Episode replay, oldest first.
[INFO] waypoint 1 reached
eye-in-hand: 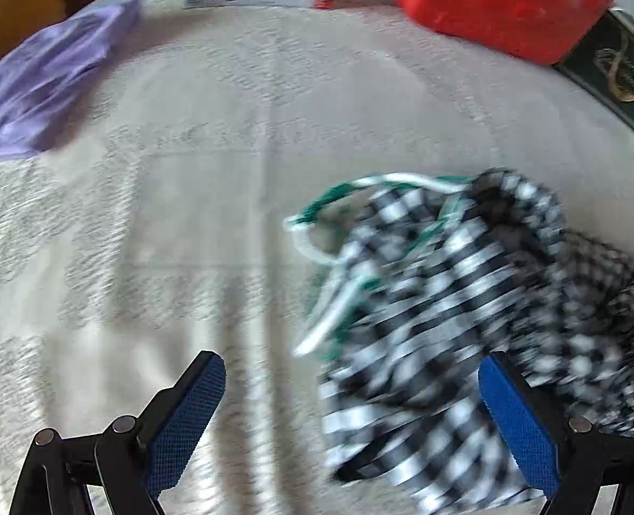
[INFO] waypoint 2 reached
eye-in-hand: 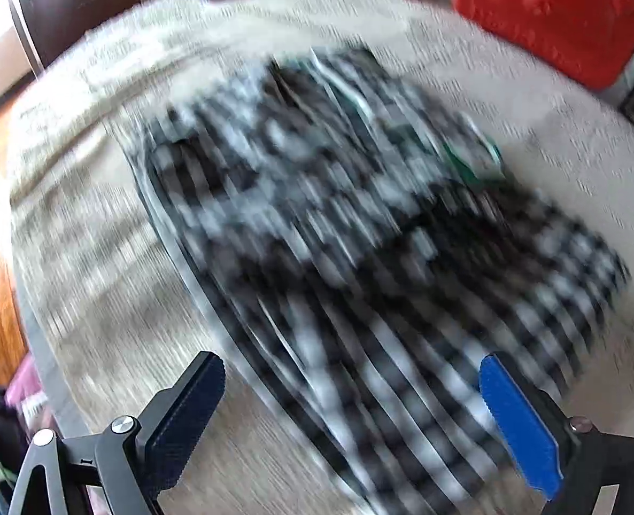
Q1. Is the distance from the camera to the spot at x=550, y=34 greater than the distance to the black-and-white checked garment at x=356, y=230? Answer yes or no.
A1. Yes.

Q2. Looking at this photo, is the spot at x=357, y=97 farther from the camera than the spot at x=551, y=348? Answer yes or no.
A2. Yes.

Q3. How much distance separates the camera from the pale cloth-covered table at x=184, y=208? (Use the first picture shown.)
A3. Approximately 25.7 centimetres.

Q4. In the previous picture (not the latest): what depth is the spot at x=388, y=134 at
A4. Approximately 31.1 centimetres.

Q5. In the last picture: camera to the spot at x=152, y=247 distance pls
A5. Approximately 21.5 centimetres.

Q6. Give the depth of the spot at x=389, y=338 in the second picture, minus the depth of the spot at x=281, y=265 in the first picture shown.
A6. -9.1 centimetres.

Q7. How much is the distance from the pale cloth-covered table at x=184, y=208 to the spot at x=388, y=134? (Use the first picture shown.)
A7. Approximately 20.6 centimetres.

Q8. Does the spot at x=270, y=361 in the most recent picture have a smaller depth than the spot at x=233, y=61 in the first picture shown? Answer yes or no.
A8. Yes.

